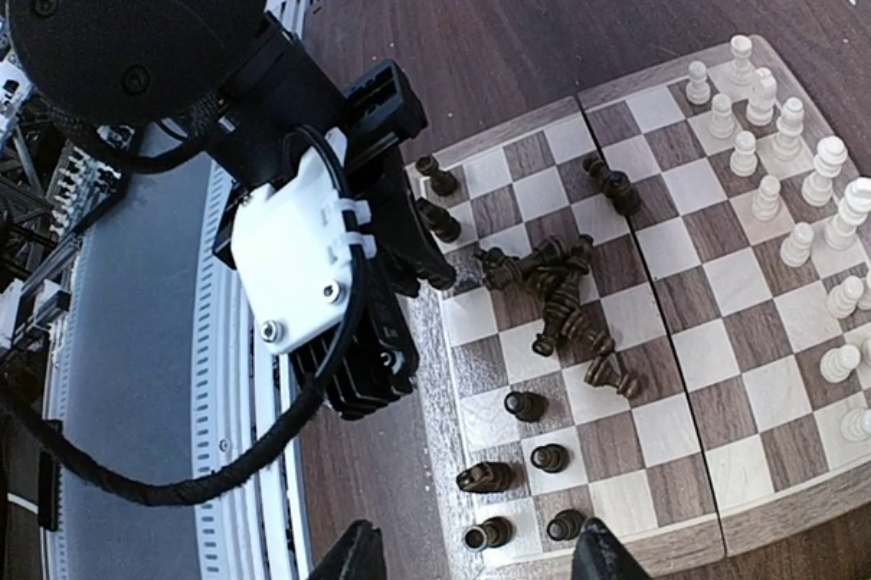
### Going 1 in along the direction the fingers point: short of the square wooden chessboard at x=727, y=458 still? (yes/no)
Yes

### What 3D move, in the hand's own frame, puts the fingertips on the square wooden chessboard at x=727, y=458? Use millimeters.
Right by 121 mm, down by 70 mm and forward by 87 mm

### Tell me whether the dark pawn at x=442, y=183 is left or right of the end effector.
Left

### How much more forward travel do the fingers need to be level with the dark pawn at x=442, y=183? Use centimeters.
~25.0 cm

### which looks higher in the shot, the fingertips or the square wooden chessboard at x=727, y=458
The square wooden chessboard at x=727, y=458

